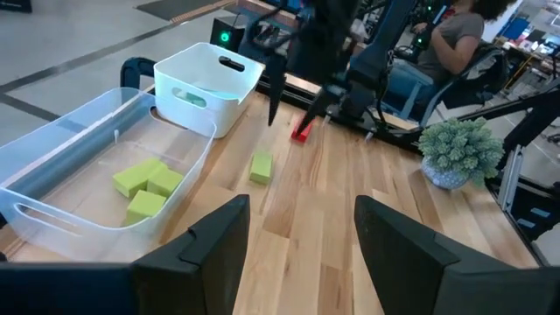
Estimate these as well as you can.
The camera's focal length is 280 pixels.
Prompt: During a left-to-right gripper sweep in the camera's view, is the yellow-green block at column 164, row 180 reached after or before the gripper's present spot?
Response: before

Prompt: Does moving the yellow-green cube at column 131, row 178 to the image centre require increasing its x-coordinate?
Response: yes

